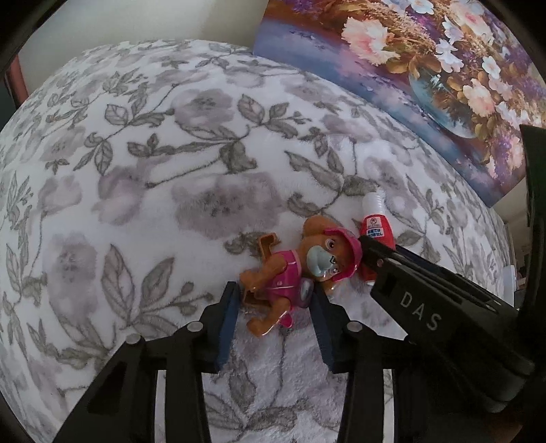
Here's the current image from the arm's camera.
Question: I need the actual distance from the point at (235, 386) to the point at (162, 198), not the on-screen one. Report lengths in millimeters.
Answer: 133 mm

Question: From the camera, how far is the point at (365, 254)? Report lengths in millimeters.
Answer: 129 mm

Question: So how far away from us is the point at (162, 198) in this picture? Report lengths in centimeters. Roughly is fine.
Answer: 13 cm

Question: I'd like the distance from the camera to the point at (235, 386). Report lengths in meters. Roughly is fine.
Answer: 0.10 m

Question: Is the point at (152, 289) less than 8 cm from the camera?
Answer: No

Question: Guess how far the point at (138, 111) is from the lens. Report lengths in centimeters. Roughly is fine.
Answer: 15 cm

